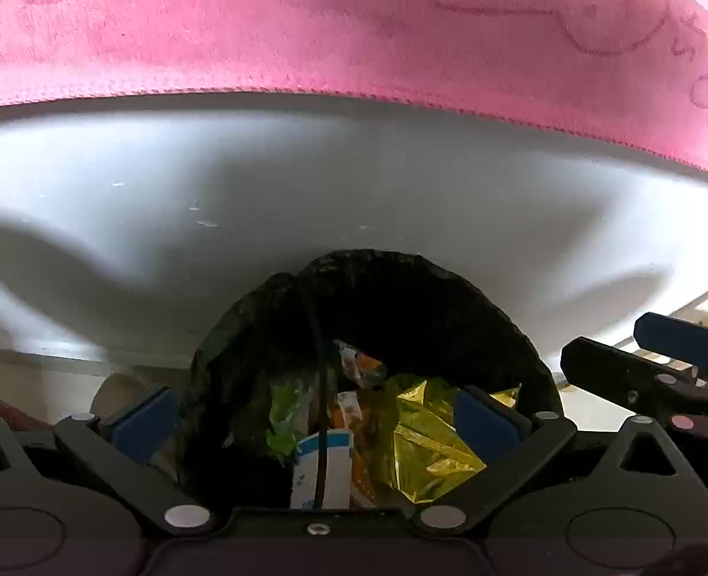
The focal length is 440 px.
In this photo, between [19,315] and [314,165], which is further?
[19,315]

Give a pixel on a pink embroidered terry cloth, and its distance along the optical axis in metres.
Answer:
(321, 4), 0.124 metres

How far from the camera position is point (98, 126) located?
0.21 m

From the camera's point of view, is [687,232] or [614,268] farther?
[614,268]

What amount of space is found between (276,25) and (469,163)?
0.17 meters

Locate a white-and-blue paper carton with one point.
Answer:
(339, 469)

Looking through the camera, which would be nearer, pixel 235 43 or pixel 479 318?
pixel 235 43

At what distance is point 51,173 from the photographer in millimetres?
239

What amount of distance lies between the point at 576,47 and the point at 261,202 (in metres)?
0.22

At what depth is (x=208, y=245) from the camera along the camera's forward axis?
1.087 ft

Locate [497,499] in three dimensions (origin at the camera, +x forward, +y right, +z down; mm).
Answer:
(64, 25, 35)

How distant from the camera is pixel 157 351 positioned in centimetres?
52.7

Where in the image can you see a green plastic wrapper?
(283, 419)

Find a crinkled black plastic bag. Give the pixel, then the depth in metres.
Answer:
(368, 291), 0.351 metres

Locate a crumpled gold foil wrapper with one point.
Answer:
(426, 437)

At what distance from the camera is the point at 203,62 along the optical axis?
0.14 meters

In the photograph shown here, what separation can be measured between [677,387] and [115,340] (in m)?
0.57

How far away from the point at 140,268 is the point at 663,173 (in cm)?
44.1

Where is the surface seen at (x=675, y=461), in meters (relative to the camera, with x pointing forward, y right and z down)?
(0.065, 0.065, 0.034)

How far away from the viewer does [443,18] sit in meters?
0.13

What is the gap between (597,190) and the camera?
28.4cm

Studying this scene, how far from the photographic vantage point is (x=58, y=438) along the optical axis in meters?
0.07
